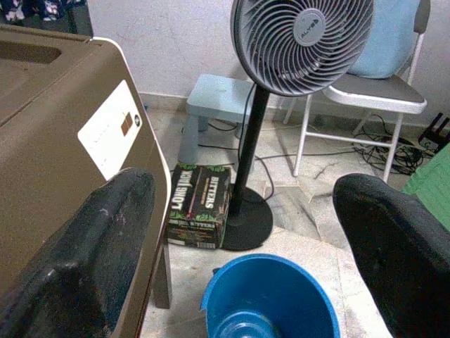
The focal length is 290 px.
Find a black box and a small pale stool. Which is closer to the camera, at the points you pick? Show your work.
Black box: pixel (200, 186), depth ≈ 90.2 cm
Small pale stool: pixel (218, 96), depth ≈ 109.2 cm
Comparison: 90.2 < 109.2
Closer to the camera: black box
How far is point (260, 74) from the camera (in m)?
0.537
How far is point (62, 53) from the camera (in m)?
0.241
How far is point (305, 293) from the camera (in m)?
0.643
